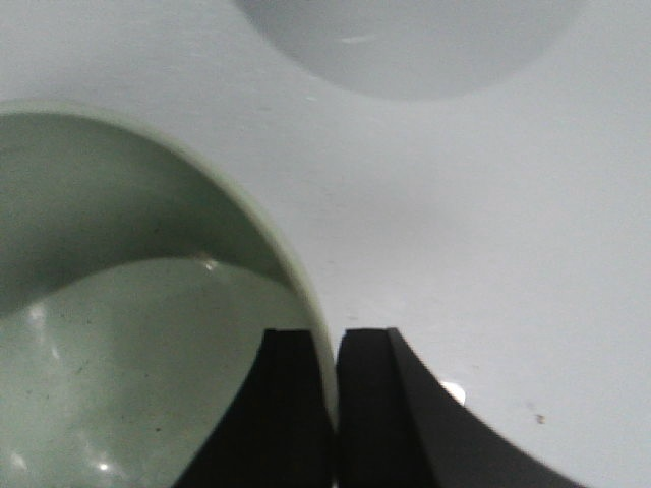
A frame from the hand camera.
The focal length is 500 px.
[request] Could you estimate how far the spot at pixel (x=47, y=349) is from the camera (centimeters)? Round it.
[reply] 17
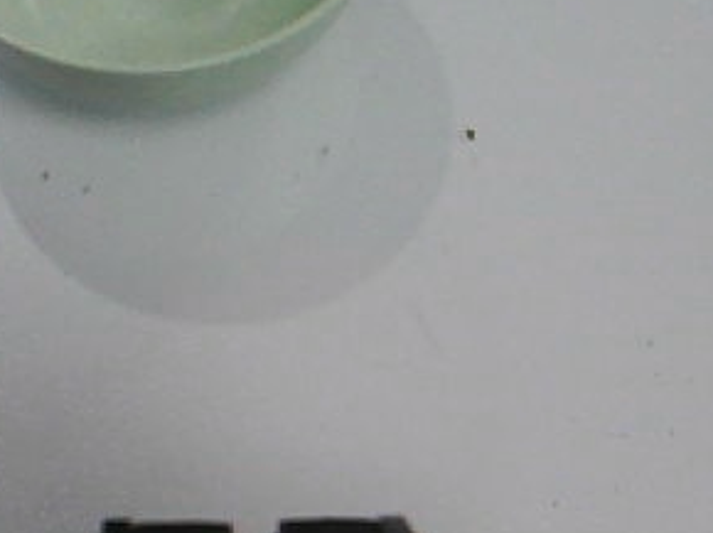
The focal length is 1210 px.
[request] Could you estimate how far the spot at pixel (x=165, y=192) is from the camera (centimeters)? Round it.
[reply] 34
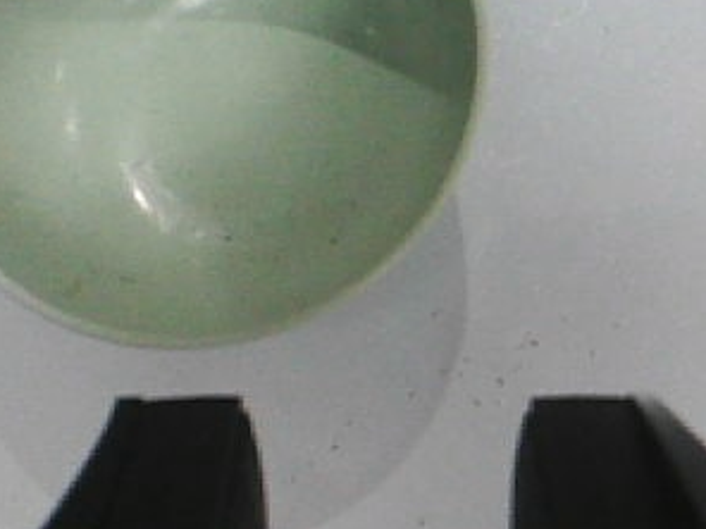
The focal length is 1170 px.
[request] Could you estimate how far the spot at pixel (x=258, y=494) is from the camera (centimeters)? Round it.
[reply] 12
